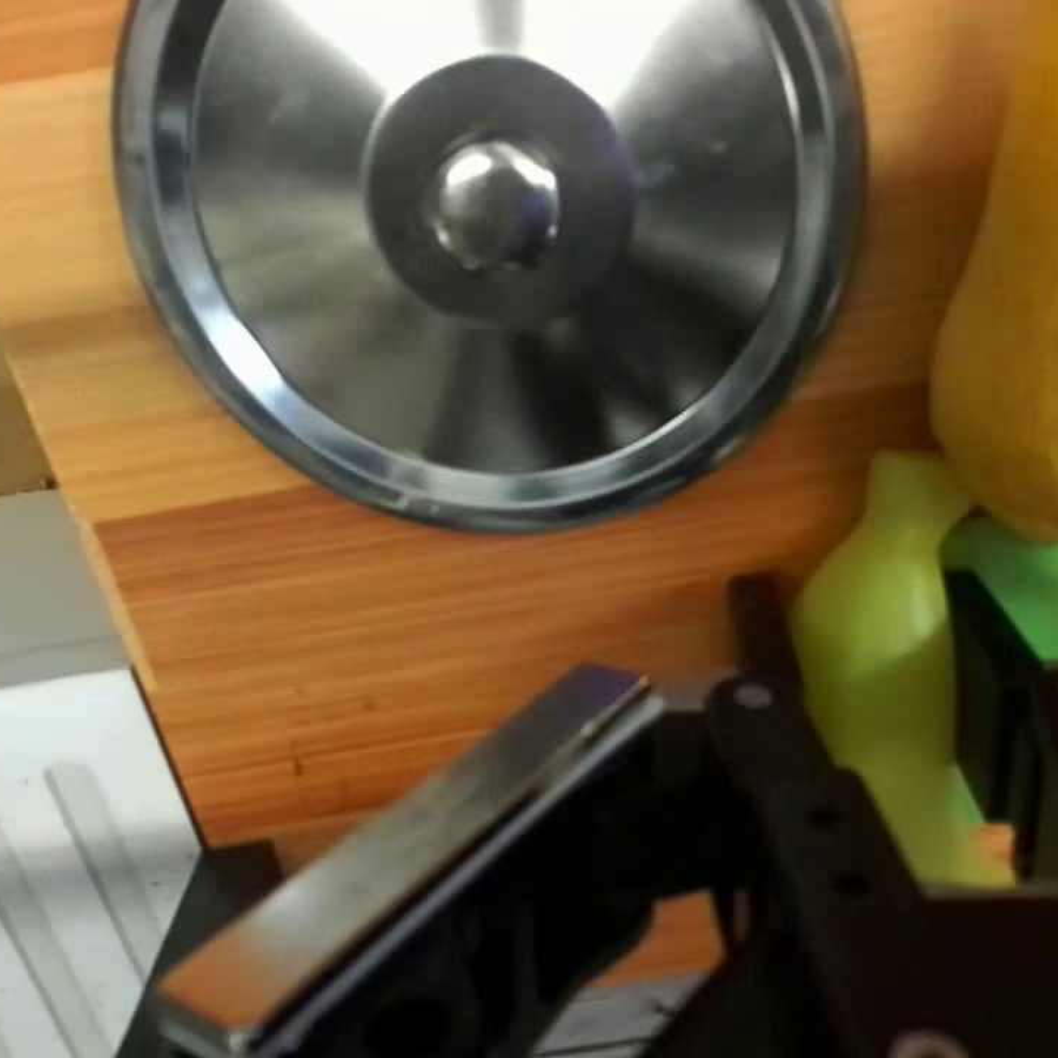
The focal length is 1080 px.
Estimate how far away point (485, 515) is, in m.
0.167
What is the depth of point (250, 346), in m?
0.155
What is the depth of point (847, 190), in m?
0.151
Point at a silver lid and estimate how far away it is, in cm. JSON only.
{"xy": [492, 203], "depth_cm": 15.0}
